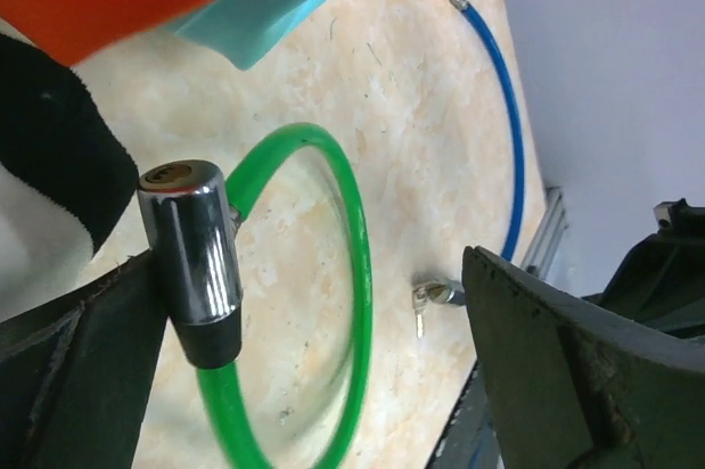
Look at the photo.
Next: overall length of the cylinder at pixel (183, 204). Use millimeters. 60 mm
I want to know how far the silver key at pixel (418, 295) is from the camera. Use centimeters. 42.0 cm
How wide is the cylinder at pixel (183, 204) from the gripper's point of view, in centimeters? 2.1 cm
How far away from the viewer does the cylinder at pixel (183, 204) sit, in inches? 4.7 in
